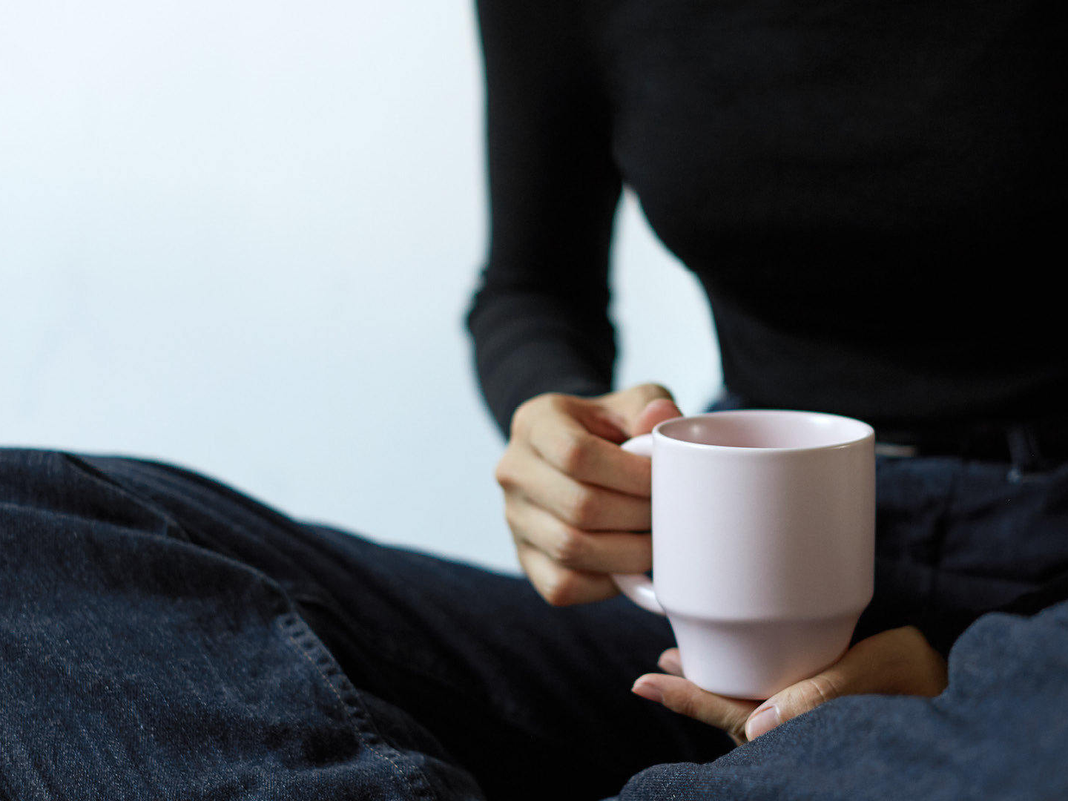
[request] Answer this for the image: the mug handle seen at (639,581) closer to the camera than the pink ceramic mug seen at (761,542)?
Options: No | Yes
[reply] No
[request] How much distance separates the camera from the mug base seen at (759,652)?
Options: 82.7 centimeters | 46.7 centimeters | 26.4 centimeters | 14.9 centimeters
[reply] 46.7 centimeters
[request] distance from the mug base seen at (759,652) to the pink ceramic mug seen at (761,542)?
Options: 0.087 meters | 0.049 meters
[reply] 0.049 meters
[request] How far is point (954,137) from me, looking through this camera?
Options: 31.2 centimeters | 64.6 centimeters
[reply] 64.6 centimeters
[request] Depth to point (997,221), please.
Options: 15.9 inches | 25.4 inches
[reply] 25.4 inches
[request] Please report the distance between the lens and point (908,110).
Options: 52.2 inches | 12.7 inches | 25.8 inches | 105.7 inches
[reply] 25.8 inches
